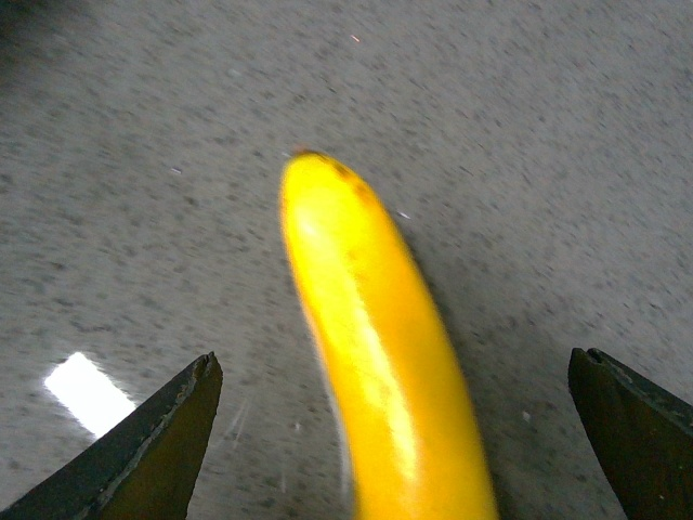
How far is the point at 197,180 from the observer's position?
0.166 meters

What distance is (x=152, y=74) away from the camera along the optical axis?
18.0cm

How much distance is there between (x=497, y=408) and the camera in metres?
0.147

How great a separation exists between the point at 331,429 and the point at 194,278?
7.1cm

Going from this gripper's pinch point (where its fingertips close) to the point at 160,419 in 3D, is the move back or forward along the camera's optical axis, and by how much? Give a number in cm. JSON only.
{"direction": "back", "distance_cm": 2.6}

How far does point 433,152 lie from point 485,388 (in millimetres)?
94

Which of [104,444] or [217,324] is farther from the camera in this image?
[217,324]

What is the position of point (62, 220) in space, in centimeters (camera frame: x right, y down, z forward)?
(-10.6, -1.7, 15.9)

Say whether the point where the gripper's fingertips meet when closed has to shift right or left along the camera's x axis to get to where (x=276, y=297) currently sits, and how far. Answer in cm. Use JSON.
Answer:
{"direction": "left", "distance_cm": 3.3}

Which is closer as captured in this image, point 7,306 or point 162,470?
point 162,470

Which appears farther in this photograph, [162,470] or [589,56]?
[589,56]

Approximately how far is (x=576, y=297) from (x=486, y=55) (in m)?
0.114

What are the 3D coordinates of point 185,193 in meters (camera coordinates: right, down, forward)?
(-0.062, -0.027, 0.164)

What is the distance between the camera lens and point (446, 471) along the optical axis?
0.343ft

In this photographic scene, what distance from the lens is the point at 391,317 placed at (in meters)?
0.117

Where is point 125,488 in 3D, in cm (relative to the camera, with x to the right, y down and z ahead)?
(-3.3, 3.3, 6.4)

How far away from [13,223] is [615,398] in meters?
0.195

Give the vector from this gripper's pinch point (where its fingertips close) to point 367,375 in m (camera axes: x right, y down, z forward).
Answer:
(-0.002, 0.006, 0.012)

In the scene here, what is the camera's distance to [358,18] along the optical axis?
0.195m

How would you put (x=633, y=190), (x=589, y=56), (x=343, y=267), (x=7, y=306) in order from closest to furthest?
(x=343, y=267) → (x=7, y=306) → (x=633, y=190) → (x=589, y=56)

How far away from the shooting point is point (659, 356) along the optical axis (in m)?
0.156

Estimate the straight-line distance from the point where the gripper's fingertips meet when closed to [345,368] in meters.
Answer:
0.018

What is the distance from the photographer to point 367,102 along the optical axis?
18.2cm

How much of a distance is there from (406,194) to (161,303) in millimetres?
100

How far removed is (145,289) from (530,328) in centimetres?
13.9

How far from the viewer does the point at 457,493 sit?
0.104m

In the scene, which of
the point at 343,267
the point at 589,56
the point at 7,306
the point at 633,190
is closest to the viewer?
the point at 343,267
